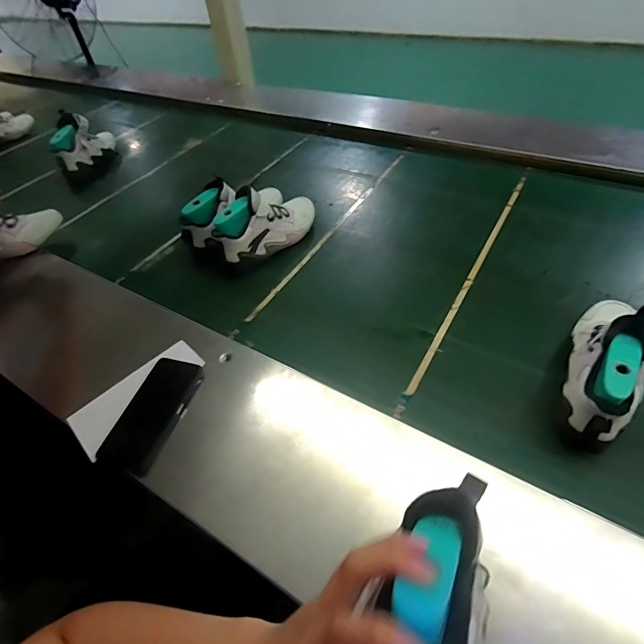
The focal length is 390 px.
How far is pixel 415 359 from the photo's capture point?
2.012 ft

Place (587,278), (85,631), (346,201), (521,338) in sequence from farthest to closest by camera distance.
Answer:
(346,201)
(587,278)
(521,338)
(85,631)

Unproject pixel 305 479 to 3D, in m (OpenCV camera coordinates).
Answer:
(-0.020, 0.192, 0.479)

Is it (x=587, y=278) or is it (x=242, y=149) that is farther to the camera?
(x=242, y=149)

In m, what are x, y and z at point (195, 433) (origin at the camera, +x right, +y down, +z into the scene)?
(-0.171, 0.151, 0.530)

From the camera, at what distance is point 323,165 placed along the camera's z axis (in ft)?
3.42

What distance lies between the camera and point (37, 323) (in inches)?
36.99

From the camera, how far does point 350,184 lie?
3.238 feet

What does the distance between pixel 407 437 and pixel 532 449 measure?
0.16 meters

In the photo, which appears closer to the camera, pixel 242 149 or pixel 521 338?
pixel 521 338

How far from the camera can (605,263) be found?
698 millimetres

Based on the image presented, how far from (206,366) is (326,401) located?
202mm

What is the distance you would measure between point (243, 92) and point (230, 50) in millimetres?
150

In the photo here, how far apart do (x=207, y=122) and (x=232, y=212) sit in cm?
72.5

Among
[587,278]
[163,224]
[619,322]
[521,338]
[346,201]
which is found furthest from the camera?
[163,224]

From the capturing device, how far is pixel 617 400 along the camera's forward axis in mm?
423

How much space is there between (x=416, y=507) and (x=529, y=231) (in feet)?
2.26

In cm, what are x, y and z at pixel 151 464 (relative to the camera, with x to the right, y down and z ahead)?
(-22.2, 18.5, 50.9)

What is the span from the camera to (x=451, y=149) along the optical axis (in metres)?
1.03

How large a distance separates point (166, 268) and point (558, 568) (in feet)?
2.62

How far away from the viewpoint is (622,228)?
2.464ft

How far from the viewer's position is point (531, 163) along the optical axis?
0.92 m

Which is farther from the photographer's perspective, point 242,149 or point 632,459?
point 242,149
